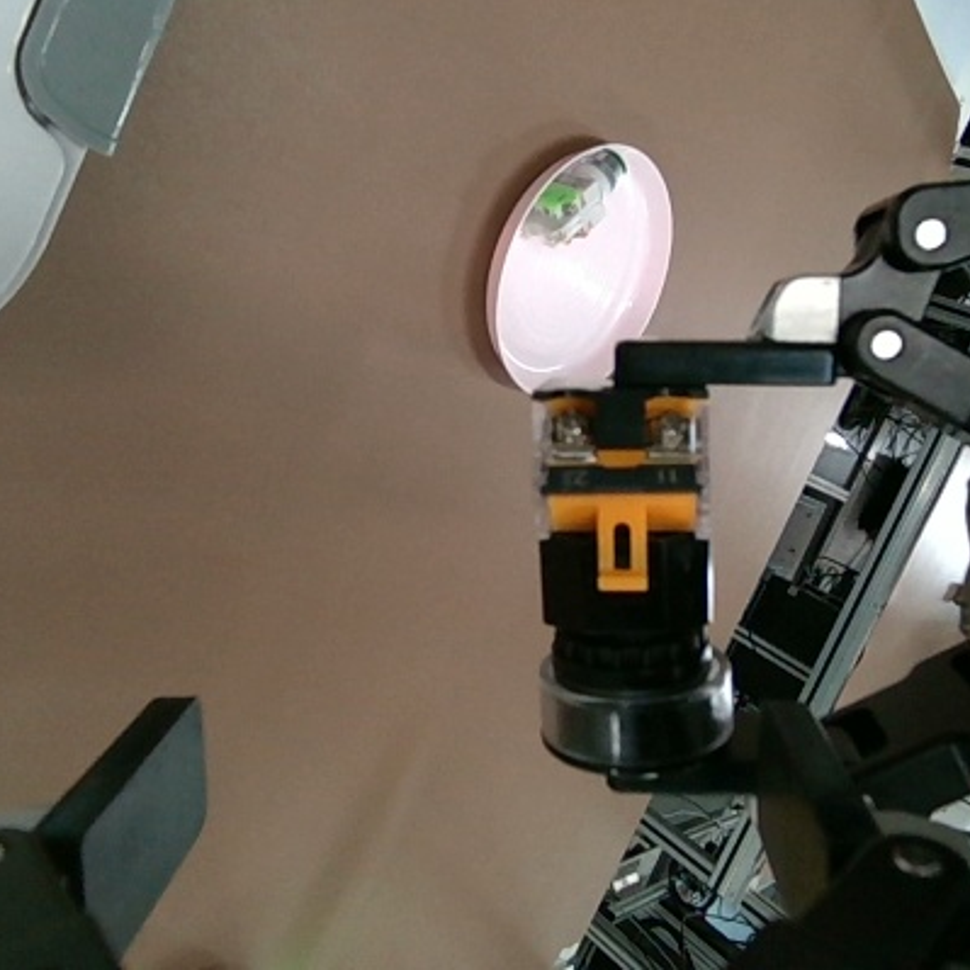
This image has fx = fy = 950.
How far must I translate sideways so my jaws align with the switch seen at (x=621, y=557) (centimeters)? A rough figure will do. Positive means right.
+3
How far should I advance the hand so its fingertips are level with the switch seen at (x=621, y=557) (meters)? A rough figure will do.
0.02
